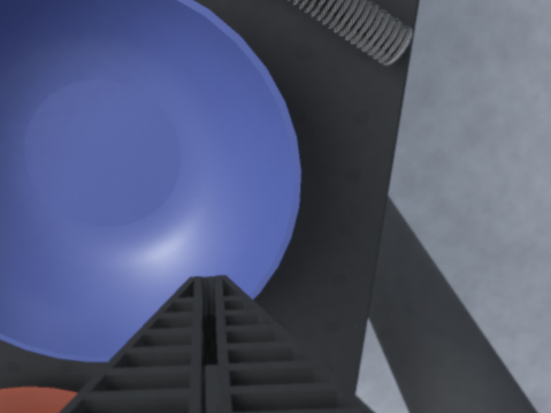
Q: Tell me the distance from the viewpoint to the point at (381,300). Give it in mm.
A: 638 mm.
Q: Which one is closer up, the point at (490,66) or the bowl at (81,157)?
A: The bowl at (81,157).
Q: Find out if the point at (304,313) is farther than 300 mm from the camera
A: Yes.
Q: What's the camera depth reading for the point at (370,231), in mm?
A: 351 mm.
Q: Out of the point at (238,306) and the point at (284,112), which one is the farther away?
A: The point at (284,112).
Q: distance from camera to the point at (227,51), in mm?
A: 264 mm.
